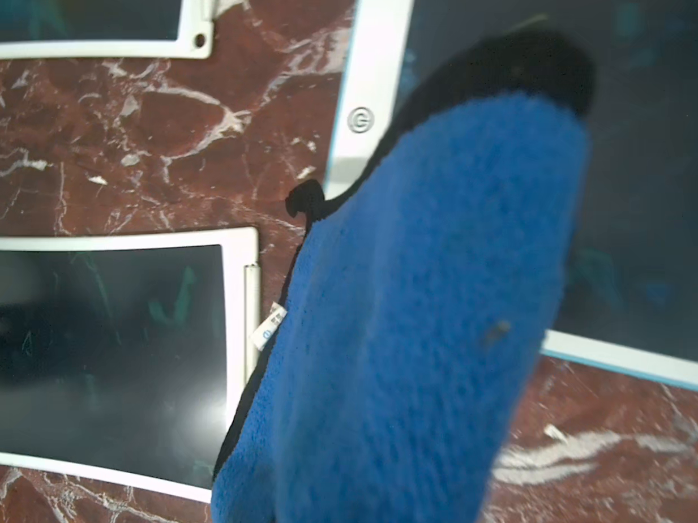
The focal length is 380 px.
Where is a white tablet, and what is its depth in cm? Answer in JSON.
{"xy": [103, 355], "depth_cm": 25.4}
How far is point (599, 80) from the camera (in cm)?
17.7
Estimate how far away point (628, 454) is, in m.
0.182
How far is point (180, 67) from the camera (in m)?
0.236
